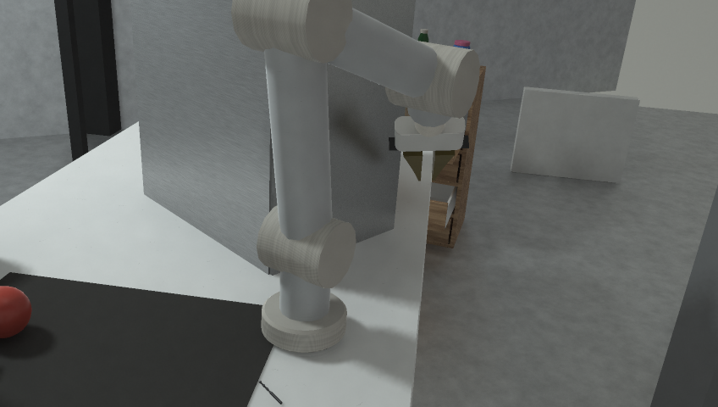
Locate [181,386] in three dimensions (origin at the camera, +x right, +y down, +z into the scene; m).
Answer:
(-0.213, 0.220, 0.784)

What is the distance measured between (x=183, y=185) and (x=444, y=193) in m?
1.593

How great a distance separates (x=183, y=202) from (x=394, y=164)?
15.40 inches

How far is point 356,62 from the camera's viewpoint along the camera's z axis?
0.749 metres

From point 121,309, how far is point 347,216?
1.303 ft

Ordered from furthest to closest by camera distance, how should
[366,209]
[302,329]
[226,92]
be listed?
[366,209] → [226,92] → [302,329]

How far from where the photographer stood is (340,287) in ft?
3.361

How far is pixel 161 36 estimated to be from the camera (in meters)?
1.108

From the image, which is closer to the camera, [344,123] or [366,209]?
[344,123]

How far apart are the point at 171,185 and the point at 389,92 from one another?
1.740ft

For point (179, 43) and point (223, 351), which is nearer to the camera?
point (223, 351)

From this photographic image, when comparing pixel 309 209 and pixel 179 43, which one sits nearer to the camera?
pixel 309 209

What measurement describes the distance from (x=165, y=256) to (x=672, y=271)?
6.891 feet

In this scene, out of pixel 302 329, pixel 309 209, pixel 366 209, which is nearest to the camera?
pixel 309 209

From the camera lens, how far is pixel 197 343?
862 mm

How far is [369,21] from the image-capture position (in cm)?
74.5

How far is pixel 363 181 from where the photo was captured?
44.30 inches

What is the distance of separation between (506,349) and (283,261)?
131.5 cm

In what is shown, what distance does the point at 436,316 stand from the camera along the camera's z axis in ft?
6.924

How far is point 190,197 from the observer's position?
3.830 ft

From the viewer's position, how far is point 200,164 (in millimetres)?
1116

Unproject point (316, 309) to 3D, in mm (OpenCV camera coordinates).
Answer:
(-57, 140, 862)

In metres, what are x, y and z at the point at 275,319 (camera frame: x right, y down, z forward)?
(-0.111, 0.153, 0.865)
